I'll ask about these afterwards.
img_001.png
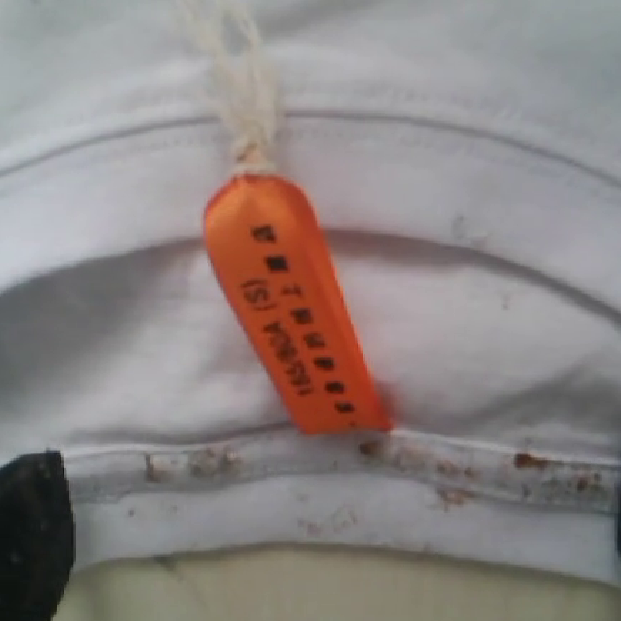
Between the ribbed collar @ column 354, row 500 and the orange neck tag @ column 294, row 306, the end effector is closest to the ribbed collar.
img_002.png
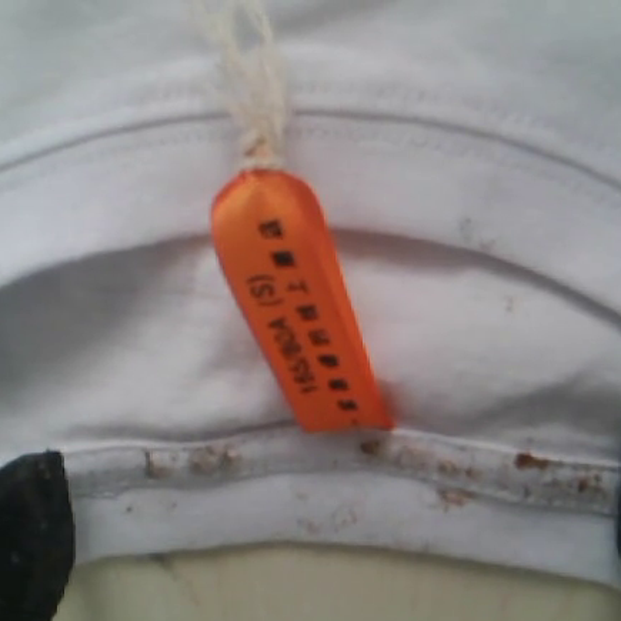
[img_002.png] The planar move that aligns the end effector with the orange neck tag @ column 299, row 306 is 0.007 m left and 0.037 m up.
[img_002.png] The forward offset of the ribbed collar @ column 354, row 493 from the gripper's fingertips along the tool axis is 0.009 m.
